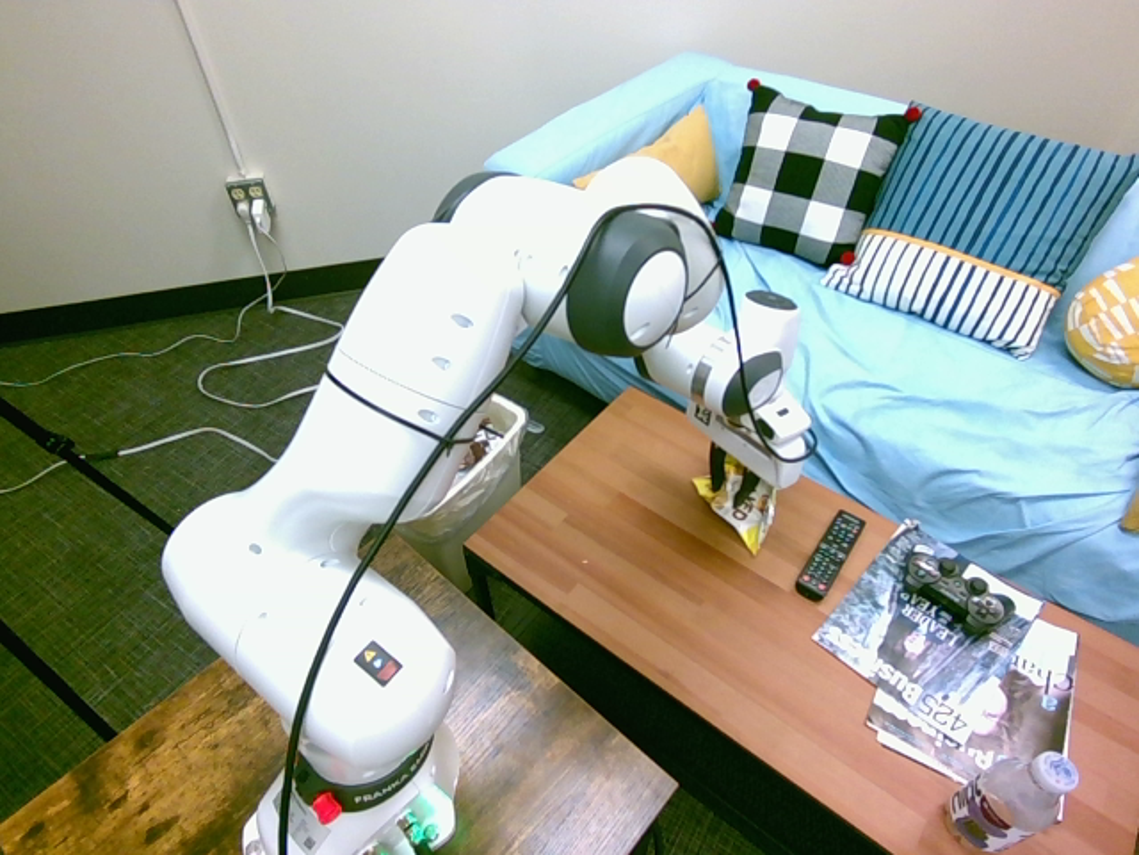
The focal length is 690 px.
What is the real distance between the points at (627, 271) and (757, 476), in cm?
62.9
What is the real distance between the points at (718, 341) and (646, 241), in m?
0.41
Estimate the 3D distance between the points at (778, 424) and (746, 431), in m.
0.07
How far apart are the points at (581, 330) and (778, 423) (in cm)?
51.3
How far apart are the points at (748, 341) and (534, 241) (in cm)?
42.4
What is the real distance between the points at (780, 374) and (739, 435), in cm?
15.4
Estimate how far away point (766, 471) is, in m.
0.97
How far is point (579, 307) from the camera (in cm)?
47.0
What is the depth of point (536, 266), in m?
0.48
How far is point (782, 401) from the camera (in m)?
0.94
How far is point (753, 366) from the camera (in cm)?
81.9
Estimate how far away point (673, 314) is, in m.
0.47
